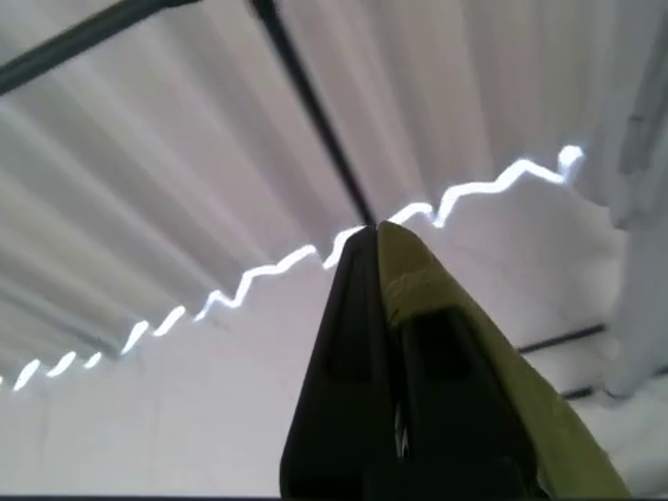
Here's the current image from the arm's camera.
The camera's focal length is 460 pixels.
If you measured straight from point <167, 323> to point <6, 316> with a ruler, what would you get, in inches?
~20.6 inches
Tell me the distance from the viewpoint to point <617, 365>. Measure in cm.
~108.1 centimeters
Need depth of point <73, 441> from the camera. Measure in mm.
~1596 millimeters
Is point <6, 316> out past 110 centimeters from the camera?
Yes
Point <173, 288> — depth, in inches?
~64.5 inches
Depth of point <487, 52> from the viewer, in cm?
~113.0 centimeters
